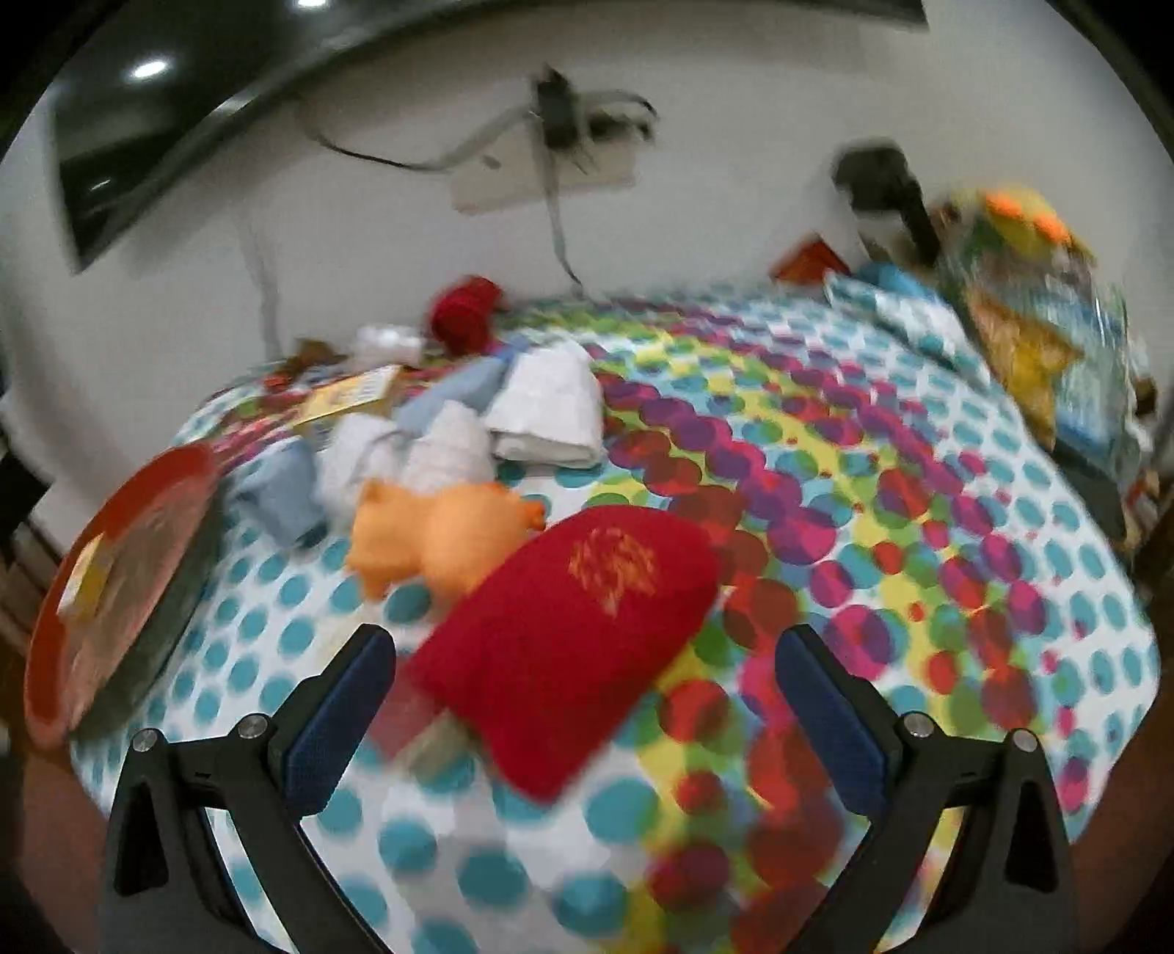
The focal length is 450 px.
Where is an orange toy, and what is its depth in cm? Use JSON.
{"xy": [434, 536], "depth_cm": 16.3}
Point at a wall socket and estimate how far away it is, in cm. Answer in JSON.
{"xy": [544, 158], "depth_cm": 32.5}
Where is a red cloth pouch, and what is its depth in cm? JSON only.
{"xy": [580, 632], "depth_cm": 12.8}
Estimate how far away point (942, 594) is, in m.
0.15
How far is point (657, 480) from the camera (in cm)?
22.7
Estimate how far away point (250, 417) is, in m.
0.38
